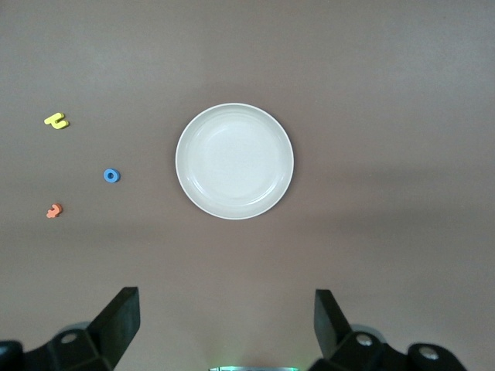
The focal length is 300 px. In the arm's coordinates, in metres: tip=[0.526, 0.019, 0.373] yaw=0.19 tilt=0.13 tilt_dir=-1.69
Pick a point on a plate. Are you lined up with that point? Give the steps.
Plate: pixel (234, 156)
Spot straight below the gripper: (249, 170)
Offset right in the picture ≈ -0.025 m
Offset up in the picture ≈ 0.025 m
Picture right, in the arm's axes = (cos(yaw), sin(yaw)) = (cos(0.19), sin(0.19)) = (0.982, 0.189)
Picture up, in the arm's axes = (-sin(yaw), cos(yaw)) = (-0.189, 0.982)
Move = offset right * picture right + offset up * picture up = -0.025 * (0.982, 0.189) + 0.025 * (-0.189, 0.982) = (-0.029, 0.020) m
Target = tip + move = (0.526, 0.019) + (-0.029, 0.020) = (0.497, 0.039) m
Distance to move = sqrt((-0.029)^2 + 0.020^2) = 0.035 m
Lined up (within 0.02 m)? 0.035 >= 0.02, so no
